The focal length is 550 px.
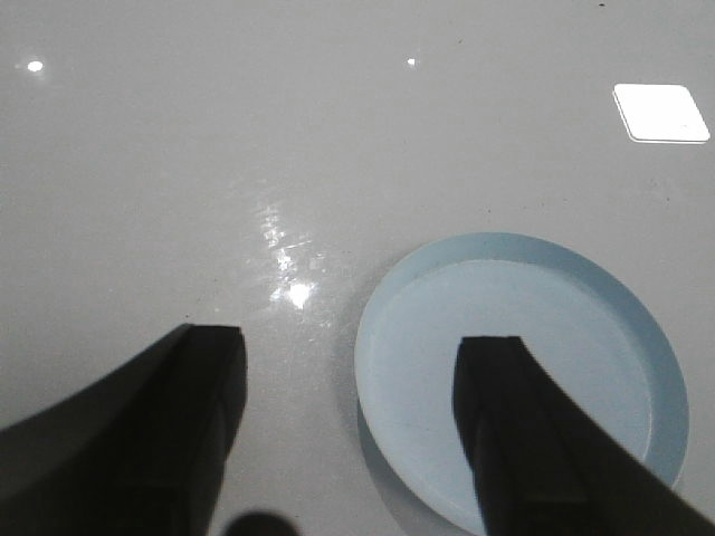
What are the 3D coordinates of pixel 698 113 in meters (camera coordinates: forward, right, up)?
(0.464, 0.286, 0.109)

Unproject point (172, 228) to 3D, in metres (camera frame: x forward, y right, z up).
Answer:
(0.378, -0.128, 0.010)

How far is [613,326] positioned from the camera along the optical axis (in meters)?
0.350

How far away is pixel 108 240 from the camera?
371 mm

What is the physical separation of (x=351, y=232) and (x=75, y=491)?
318 mm

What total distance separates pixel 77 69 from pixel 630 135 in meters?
0.462

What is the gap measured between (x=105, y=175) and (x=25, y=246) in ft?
0.238

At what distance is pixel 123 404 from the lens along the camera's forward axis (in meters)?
0.082

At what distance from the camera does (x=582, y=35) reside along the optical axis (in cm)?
52.0

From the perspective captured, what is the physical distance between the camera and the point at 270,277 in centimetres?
35.9

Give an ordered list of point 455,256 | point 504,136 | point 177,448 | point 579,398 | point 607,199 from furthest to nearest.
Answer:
point 504,136, point 607,199, point 455,256, point 579,398, point 177,448

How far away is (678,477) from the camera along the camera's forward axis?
0.282 meters

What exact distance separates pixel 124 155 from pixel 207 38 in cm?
15.0

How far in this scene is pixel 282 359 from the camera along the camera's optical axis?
328 mm

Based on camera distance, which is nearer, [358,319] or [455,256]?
[358,319]

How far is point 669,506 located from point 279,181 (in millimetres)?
359

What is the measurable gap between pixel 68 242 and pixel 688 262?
42.0cm

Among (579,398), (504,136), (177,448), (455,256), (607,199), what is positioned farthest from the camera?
(504,136)

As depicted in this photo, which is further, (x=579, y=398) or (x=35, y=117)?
(x=35, y=117)

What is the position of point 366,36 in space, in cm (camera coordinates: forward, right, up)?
(50.8, 0.8, 19.1)

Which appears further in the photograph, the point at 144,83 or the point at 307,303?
the point at 144,83

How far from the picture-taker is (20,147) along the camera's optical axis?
415 millimetres

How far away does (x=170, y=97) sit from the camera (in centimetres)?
45.2
